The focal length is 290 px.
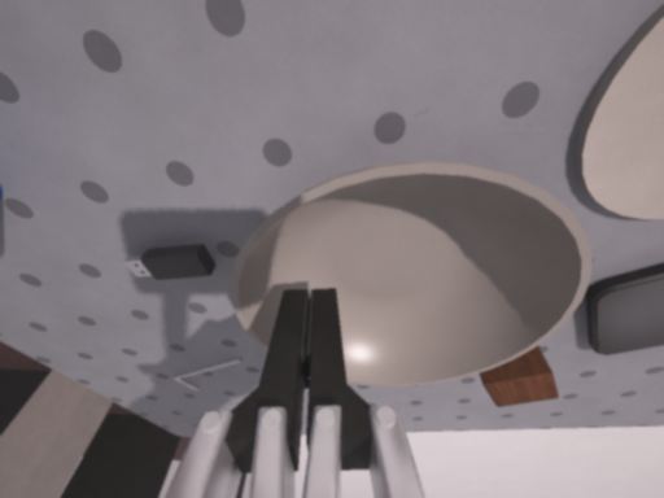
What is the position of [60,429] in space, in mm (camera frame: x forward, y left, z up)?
(1544, 1465, -975)

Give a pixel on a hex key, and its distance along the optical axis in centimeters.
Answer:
[202,370], 24.1 centimeters

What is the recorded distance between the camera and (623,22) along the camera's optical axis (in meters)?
0.083

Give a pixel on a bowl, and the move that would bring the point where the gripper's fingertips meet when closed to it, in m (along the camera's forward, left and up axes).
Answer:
(420,267), offset (0.026, -0.054, 0.015)

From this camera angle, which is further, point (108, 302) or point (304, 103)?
point (108, 302)

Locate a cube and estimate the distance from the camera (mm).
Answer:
[520, 380], 159 mm

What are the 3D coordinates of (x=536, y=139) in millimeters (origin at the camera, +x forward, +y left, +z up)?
(106, -75, 40)

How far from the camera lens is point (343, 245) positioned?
139 millimetres

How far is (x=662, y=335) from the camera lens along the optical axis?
17.0cm

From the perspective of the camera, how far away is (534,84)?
0.094 metres

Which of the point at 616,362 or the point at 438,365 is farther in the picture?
the point at 616,362

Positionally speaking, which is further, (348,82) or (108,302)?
(108,302)

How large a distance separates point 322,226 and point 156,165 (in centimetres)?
7.4

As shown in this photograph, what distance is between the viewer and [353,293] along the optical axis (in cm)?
16.3

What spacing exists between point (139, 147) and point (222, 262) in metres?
0.066

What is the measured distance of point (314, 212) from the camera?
0.115 metres

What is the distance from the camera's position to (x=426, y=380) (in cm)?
16.1

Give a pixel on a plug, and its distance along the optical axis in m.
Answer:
(173, 262), 0.144 m

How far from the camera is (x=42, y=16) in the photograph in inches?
3.43

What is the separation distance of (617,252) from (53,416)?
94.89 inches

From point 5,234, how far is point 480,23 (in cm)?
23.0
